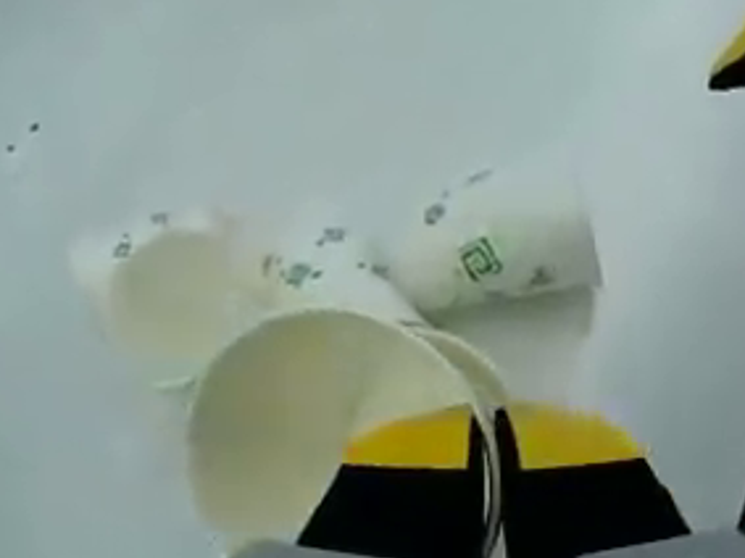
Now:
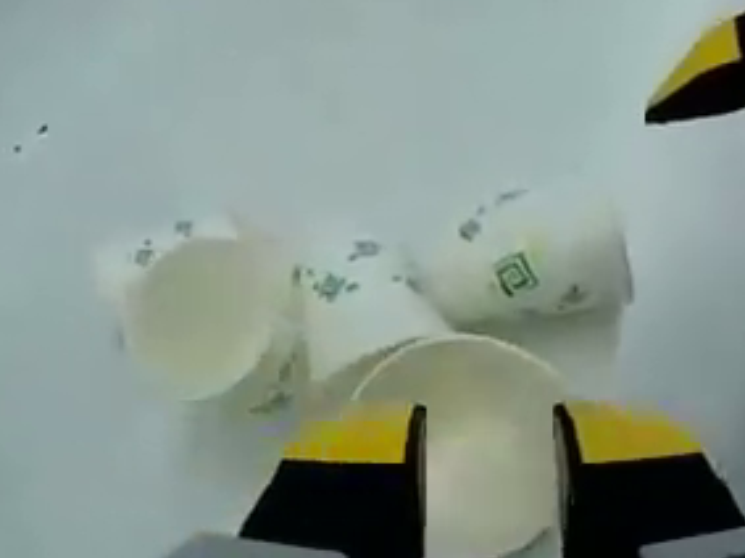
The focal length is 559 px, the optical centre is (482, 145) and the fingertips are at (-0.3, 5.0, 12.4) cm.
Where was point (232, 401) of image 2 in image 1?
[204, 390]
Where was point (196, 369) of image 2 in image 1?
[170, 360]
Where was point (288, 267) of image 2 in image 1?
[258, 256]
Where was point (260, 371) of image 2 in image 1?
[229, 360]
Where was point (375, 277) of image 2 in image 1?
[340, 264]
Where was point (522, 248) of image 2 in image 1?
[485, 233]
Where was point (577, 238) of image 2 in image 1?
[547, 219]
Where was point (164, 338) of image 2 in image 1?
[140, 330]
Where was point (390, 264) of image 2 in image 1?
[356, 250]
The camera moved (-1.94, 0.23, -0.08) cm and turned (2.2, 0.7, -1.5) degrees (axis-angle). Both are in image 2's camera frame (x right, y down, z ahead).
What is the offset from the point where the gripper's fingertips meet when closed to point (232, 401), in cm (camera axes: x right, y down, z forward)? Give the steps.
Same point in image 1: (204, 390)
Lens distortion: too large to triangulate
Depth ~ 18.1 cm
Right of the camera ~ -9.5 cm
Down from the camera ~ 9.7 cm
Offset = (right, down, depth) - fingertips = (-9.5, 9.7, 18.1) - (-0.3, 5.0, 12.4) = (-9.2, 4.7, 5.7) cm
Would the fingertips close on that exact spot? no
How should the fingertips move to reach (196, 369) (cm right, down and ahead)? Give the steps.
Same point in image 1: (170, 360)
Lens distortion: too large to triangulate
Depth ~ 18.1 cm
Right of the camera ~ -11.0 cm
Down from the camera ~ 8.6 cm
Offset = (right, down, depth) - fingertips = (-11.0, 8.6, 18.1) - (-0.3, 5.0, 12.4) = (-10.7, 3.6, 5.7) cm
Would the fingertips close on that exact spot? no
